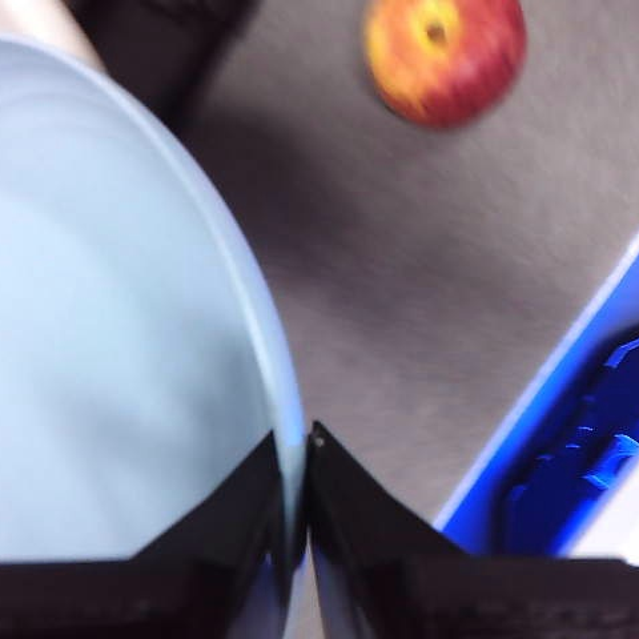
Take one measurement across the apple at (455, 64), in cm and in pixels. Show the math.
Actual span: about 7.5 cm
Opposite edges: (366, 64), (522, 64)
Span in the image = 522 - 366 = 156 px
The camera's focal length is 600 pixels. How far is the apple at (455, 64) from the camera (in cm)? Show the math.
Depth = focal length * actual span / span in the image = 600 * 7.5 / 156 = 28.8 cm
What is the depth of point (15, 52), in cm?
15.8
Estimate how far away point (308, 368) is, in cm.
32.9
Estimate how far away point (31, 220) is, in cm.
18.6
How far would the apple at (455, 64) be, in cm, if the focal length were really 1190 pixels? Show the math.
Depth = focal length * actual span / span in the image = 1190 * 7.5 / 156 = 57.2 cm
